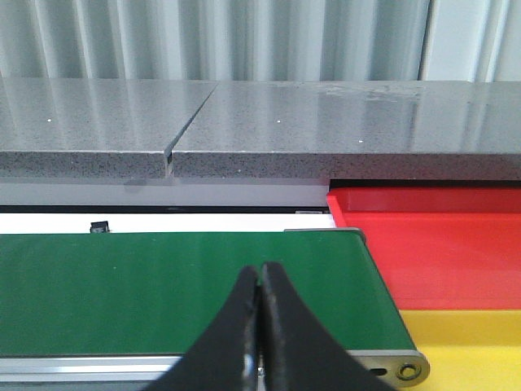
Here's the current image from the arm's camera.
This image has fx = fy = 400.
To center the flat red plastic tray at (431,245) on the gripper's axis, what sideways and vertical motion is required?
Right: 8.1 in, down: 6.6 in
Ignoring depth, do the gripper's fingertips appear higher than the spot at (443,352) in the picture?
Yes
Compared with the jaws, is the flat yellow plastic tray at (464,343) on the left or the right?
Right
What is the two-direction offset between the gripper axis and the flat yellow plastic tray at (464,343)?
Right: 6.7 in, down: 6.8 in
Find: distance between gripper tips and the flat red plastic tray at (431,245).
Roughly 16.9 in
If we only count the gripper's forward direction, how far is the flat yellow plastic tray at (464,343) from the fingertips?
Roughly 6.9 in
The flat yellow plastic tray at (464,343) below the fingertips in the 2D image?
Yes
